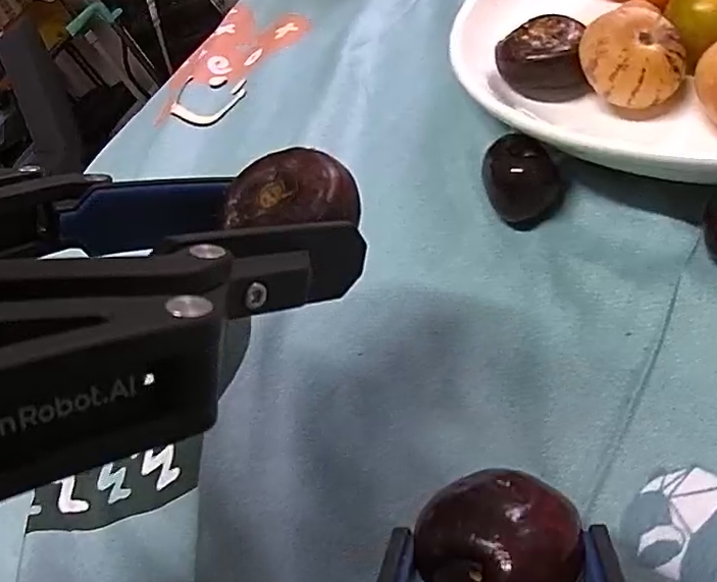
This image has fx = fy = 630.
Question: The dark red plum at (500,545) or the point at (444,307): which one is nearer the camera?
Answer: the dark red plum at (500,545)

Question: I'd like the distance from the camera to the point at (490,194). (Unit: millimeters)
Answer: 226mm

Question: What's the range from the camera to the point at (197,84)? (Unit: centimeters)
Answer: 44.9cm

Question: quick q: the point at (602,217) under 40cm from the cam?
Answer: yep

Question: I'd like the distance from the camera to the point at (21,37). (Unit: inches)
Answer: 67.5in

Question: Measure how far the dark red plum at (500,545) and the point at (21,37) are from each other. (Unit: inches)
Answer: 85.6in

